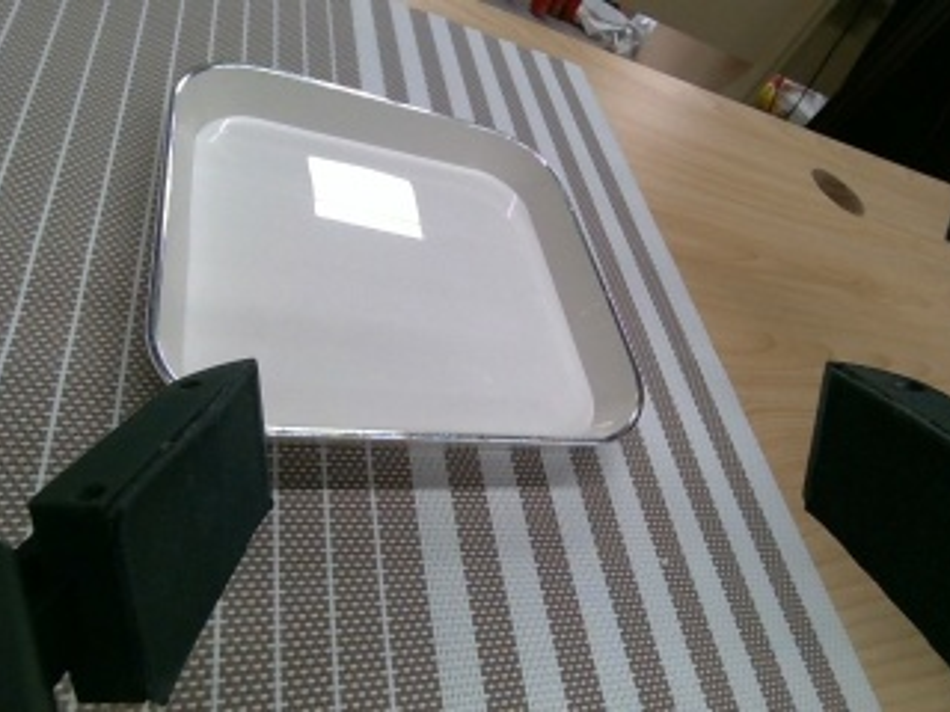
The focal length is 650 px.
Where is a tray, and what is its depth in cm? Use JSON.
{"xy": [372, 259], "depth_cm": 22.3}
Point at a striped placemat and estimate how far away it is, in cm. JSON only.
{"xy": [491, 577], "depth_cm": 17.4}
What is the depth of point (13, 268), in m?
0.166
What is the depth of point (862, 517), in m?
0.082
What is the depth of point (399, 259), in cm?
22.9
